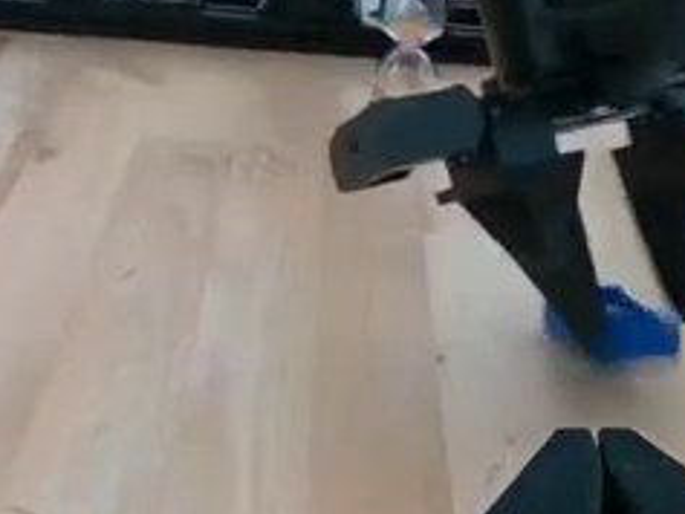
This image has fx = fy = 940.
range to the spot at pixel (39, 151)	49.3 cm
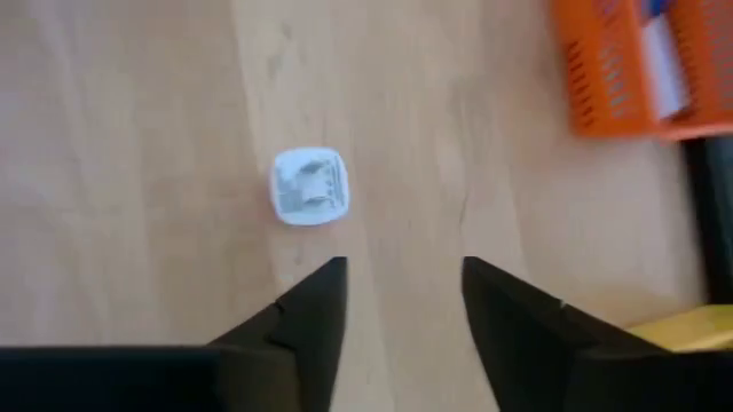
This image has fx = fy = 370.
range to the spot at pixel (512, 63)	22.5 cm
